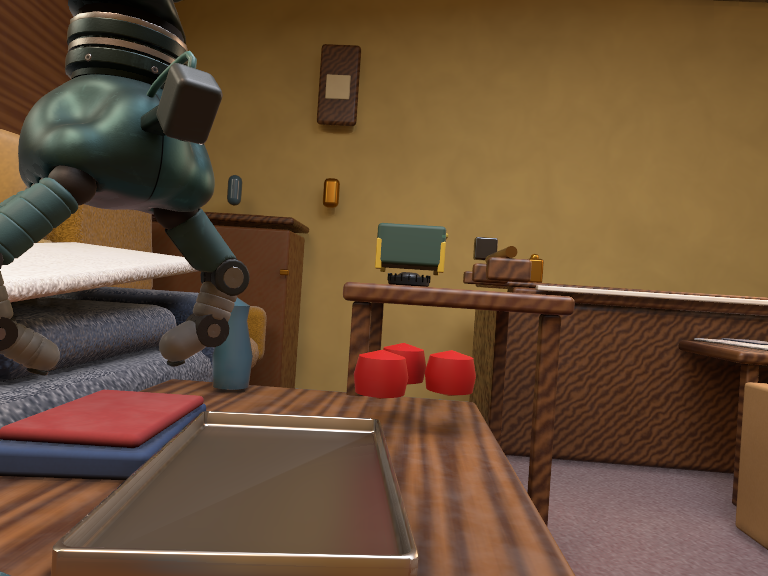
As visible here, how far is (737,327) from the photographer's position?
2.56m

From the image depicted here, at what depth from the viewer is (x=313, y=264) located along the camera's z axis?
397.3 cm

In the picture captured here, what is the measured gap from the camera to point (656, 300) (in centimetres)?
254.0

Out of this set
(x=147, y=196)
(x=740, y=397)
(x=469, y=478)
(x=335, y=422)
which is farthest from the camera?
(x=740, y=397)

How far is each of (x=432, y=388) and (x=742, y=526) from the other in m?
1.63

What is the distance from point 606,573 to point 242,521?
139.5cm

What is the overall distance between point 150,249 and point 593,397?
256.9cm

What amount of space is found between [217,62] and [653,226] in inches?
139.41

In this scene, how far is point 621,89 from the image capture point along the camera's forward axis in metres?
3.87

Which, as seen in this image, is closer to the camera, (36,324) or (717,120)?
(36,324)

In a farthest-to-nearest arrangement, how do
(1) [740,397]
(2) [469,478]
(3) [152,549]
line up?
1. (1) [740,397]
2. (2) [469,478]
3. (3) [152,549]

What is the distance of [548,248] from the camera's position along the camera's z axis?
3.89 metres

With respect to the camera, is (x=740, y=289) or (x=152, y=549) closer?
(x=152, y=549)

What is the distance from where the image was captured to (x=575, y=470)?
97.74 inches

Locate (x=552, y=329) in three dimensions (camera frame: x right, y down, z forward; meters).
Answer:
(0.438, 0.108, 1.347)

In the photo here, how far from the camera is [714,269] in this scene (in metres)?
3.83

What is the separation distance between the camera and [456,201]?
392.3 centimetres

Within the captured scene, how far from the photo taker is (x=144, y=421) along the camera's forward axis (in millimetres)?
796

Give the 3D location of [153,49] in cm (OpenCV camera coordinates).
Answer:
(-11.8, -12.2, 26.5)

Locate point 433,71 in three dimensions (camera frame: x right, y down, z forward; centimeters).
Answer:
(37.6, -164.4, 393.5)

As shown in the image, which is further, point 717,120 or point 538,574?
point 717,120

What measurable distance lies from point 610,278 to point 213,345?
3.98 metres

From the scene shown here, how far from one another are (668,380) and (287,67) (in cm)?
336.2
